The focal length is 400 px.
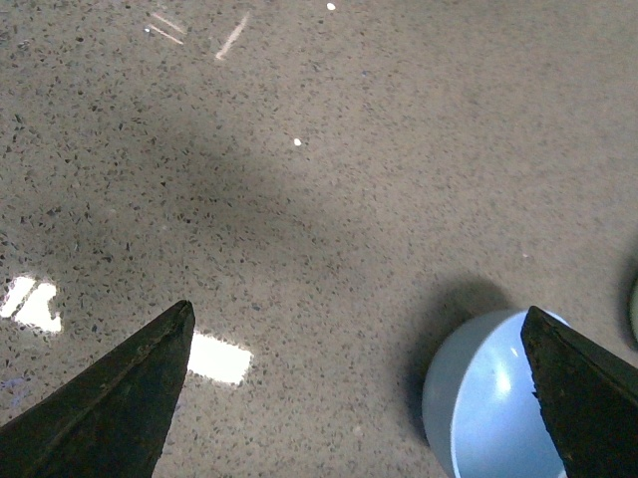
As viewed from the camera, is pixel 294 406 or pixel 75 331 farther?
pixel 294 406

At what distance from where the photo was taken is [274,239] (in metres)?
0.230

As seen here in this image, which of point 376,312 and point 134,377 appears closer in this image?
point 134,377

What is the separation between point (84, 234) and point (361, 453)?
20.9 centimetres

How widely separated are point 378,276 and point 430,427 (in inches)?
3.87

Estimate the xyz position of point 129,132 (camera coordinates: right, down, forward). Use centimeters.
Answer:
(-9.3, -5.5, 19.5)

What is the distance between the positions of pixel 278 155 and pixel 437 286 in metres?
0.147

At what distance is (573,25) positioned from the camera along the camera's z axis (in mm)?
365

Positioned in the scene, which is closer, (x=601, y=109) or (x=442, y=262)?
(x=442, y=262)

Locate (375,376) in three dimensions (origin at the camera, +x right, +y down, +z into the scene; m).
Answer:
(0.037, 0.087, 0.261)

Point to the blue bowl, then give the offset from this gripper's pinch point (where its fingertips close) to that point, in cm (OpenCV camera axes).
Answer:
[488, 408], offset (11.8, 10.5, 19.5)

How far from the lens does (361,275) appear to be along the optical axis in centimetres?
25.7

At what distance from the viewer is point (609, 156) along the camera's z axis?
39.1 cm

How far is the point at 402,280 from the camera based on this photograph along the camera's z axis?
27.2cm

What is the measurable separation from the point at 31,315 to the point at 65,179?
0.063 metres

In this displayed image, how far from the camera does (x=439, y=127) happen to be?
288 millimetres

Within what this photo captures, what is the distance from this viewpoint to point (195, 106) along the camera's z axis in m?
0.209

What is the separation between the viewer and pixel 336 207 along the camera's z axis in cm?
24.8
